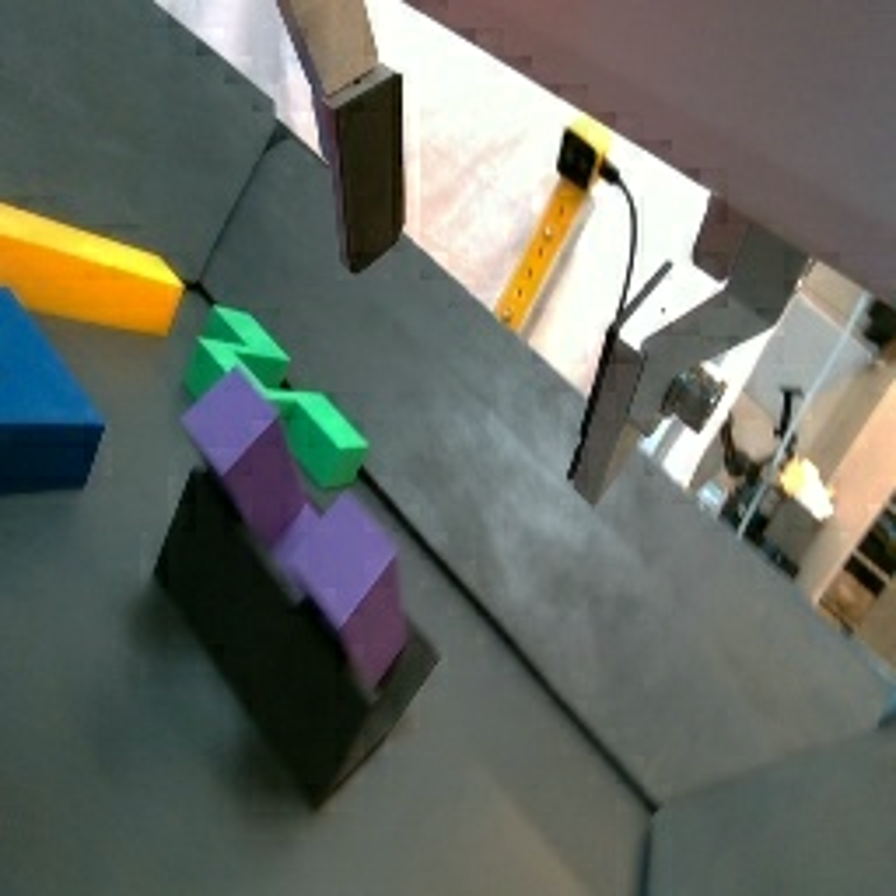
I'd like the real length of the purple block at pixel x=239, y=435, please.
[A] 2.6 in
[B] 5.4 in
[A]
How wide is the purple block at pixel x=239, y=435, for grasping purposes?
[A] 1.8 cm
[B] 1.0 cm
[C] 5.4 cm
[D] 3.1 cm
[D]
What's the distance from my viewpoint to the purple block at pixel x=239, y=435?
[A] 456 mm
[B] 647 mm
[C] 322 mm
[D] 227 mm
[D]
